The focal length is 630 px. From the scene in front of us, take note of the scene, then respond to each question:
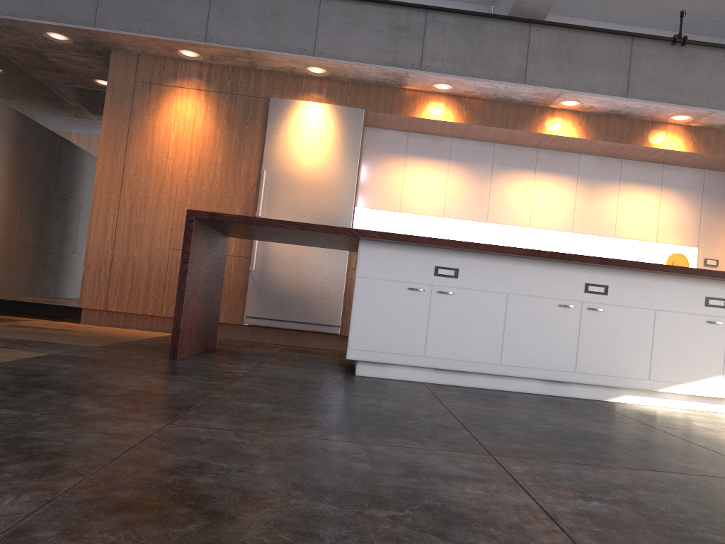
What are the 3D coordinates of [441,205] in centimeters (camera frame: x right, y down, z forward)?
(58, -88, 692)

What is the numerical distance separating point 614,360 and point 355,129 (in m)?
3.45

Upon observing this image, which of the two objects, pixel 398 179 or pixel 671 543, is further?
pixel 398 179

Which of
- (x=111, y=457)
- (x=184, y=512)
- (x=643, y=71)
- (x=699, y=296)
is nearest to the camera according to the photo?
(x=184, y=512)

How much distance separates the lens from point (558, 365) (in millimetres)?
4241

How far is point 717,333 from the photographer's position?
4316 mm

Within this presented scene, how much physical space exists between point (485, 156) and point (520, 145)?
1.36 ft

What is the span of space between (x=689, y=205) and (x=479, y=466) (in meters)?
6.17

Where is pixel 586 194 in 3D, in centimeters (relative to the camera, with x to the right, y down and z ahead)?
(221, -102, 702)

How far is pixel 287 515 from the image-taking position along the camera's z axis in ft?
4.39

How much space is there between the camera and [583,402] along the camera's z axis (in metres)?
4.06

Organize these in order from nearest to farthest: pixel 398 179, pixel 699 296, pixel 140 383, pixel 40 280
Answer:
pixel 140 383 < pixel 699 296 < pixel 398 179 < pixel 40 280

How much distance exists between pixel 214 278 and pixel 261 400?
2.20 metres

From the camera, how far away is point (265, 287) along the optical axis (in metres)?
6.17

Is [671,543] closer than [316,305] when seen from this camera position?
Yes

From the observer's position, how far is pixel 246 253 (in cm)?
622

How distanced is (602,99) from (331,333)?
3.51m

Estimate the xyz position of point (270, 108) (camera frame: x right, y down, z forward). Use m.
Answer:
(-1.18, -1.77, 6.25)

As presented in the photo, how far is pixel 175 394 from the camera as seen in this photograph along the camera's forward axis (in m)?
2.68

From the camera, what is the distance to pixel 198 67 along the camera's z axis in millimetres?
6248

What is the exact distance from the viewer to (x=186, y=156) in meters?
6.21

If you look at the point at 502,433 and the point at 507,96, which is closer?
the point at 502,433

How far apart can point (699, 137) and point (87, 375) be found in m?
6.22
